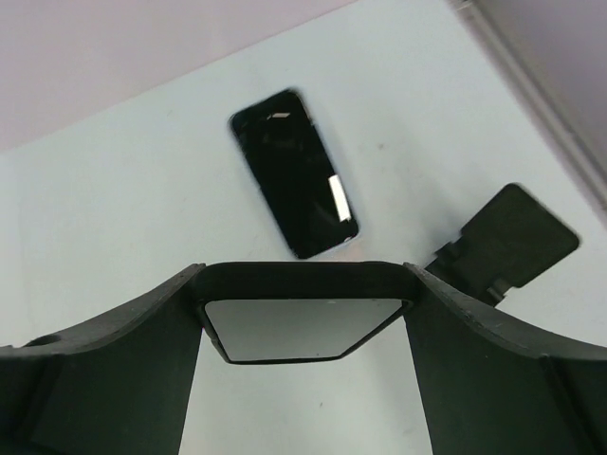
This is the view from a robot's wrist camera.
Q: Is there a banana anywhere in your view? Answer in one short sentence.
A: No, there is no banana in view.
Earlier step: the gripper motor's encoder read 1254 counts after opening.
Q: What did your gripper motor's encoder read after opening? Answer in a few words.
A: 1254 counts
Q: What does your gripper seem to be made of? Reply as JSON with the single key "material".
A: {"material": "black plastic"}
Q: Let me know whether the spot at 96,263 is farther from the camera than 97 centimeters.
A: No
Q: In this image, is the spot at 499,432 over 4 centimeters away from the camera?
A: Yes
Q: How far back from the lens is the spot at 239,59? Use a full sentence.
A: The spot at 239,59 is at a depth of 53.9 centimeters.
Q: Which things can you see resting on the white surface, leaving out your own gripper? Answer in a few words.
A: a black phone-like slab and a dark flat bracket-like object
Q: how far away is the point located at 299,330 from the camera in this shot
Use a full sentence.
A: The photo places the point located at 299,330 at a depth of 14.8 centimeters.
